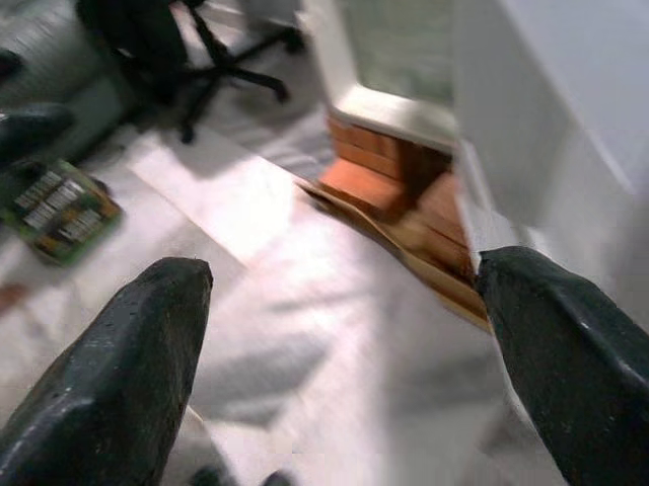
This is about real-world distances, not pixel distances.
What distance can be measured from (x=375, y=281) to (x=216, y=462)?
1.574ft

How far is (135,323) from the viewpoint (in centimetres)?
6.6

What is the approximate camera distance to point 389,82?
85.3 centimetres

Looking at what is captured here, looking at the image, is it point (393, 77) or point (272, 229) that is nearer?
point (393, 77)

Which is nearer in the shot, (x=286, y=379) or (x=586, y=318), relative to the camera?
(x=586, y=318)

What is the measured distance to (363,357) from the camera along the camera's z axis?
0.82 metres

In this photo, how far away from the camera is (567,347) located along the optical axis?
0.07m

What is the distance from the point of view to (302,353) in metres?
0.85

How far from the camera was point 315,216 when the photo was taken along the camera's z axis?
105.2 cm

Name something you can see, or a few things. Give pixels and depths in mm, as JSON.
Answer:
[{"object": "green circuit board", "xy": [60, 209], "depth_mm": 1130}]

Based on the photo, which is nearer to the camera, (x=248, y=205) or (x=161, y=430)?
(x=161, y=430)

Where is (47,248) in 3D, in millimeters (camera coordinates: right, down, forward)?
(-781, 29, 1144)

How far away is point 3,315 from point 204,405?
0.76 meters

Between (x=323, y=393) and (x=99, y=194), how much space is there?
2.864 feet

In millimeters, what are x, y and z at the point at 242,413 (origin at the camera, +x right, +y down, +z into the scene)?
(-162, 354, 816)

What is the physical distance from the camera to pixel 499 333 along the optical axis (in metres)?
0.09

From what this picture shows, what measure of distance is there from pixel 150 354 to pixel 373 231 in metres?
0.90

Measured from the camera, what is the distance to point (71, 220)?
1.16 meters
